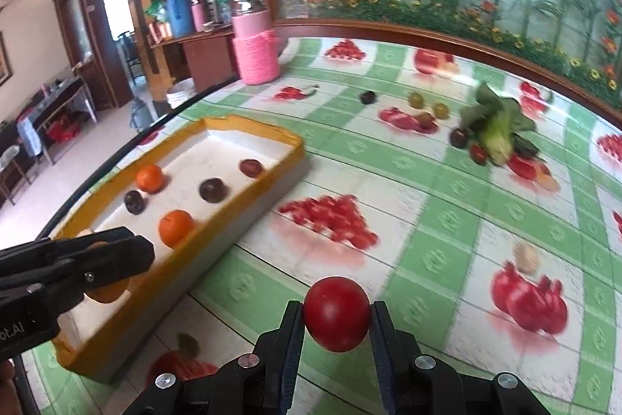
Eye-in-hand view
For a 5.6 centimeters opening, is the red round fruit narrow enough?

Yes

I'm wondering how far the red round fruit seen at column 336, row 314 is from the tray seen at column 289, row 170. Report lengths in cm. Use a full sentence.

The distance separating the tray and the red round fruit is roughly 17.4 centimeters.

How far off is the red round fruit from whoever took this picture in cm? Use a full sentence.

The z-distance from the camera to the red round fruit is 10.5 centimeters.

